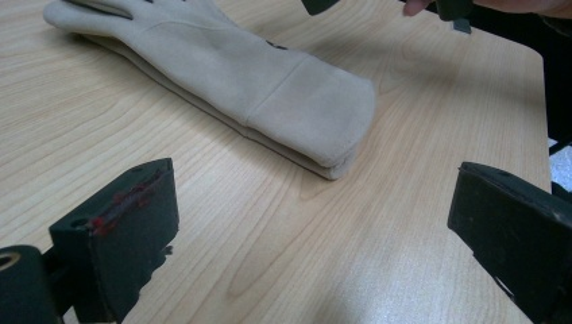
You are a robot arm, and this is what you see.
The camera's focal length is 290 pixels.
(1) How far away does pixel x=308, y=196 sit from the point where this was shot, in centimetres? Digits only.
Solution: 15.5
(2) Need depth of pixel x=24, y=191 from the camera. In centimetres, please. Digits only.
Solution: 13.3
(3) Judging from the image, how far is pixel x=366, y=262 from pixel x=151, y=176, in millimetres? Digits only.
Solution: 103
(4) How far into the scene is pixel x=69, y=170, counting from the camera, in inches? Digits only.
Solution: 5.7
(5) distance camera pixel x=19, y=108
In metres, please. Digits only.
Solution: 0.166
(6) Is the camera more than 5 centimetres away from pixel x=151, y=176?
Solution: Yes.
